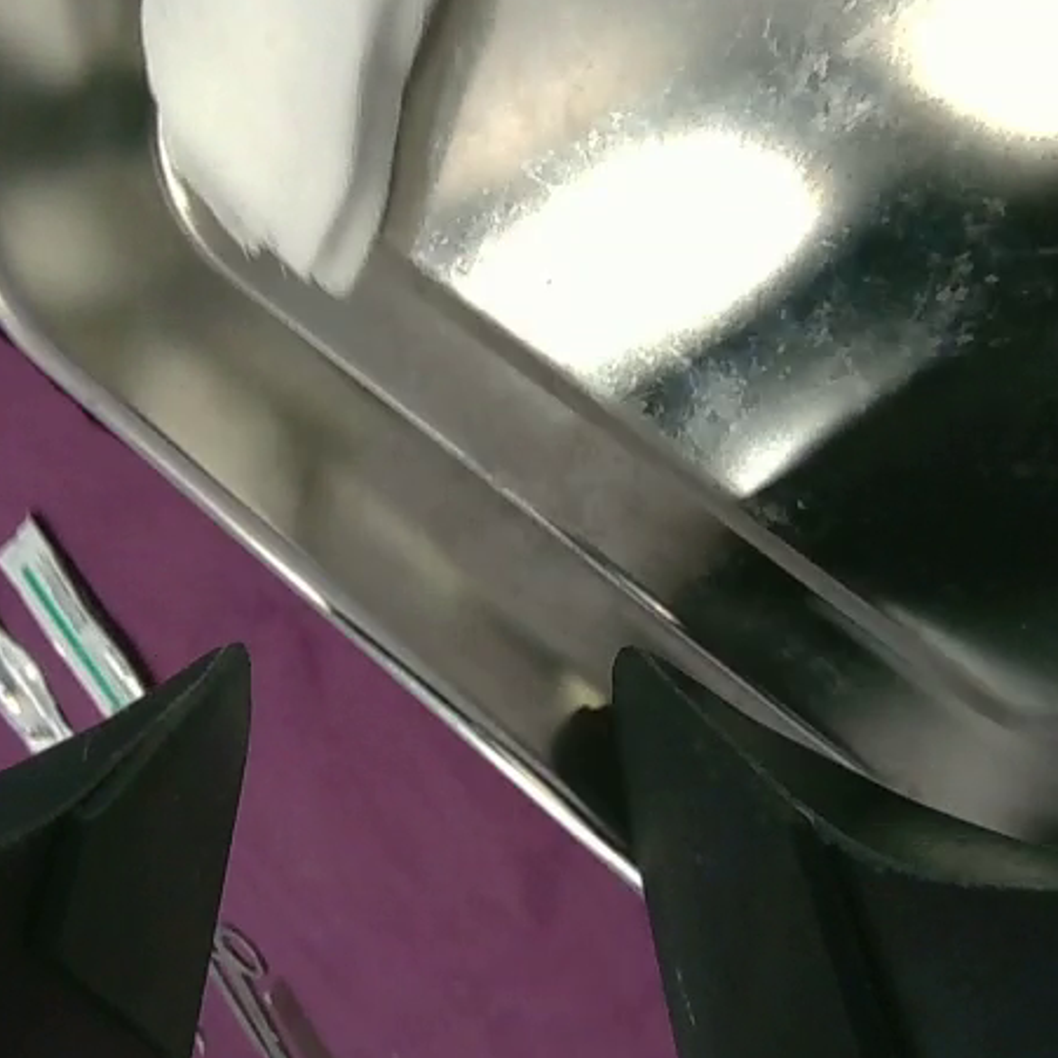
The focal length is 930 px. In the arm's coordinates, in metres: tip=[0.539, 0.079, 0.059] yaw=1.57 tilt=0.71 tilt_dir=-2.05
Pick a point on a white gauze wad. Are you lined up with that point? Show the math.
White gauze wad: pixel (275, 76)
Spot straight below the gripper: (430, 669)
Offset right in the picture ≈ -0.052 m
Offset up in the picture ≈ 0.081 m
Picture right, in the arm's axes = (cos(yaw), sin(yaw)) = (cos(1.57), sin(1.57)) = (0.001, 1.000)
Picture up, in the arm's axes = (-sin(yaw), cos(yaw)) = (-1.000, 0.001)
Move = offset right × picture right + offset up × picture up = -0.052 × (0.001, 1.000) + 0.081 × (-1.000, 0.001) = (-0.081, -0.052) m
New position = tip + move = (0.539, 0.079) + (-0.081, -0.052) = (0.458, 0.027) m
Length of the move = √((-0.081)² + (-0.052)²) = 0.096 m
Lined up (within 0.02 m)? 0.096 ≥ 0.02, so no
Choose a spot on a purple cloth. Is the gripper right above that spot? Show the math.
Purple cloth: pixel (463, 955)
Spot straight below the gripper: (430, 669)
Offset right in the picture ≈ -0.024 m (as if seen from straight overhead; perspective puts the point's pixel right of the landing spot)
Offset up in the picture ≈ -0.153 m
Picture right, in the arm's axes = (cos(yaw), sin(yaw)) = (cos(1.57), sin(1.57)) = (0.001, 1.000)
Picture up, in the arm's axes = (-sin(yaw), cos(yaw)) = (-1.000, 0.001)
Move = offset right × picture right + offset up × picture up = -0.024 × (0.001, 1.000) + (-0.153) × (-1.000, 0.001) = (0.153, -0.024) m
New position = tip + move = (0.539, 0.079) + (0.153, -0.024) = (0.692, 0.055) m
Length of the move = √(0.153² + (-0.024)²) = 0.155 m
Lined up (within 0.02 m)? 0.155 ≥ 0.02, so no
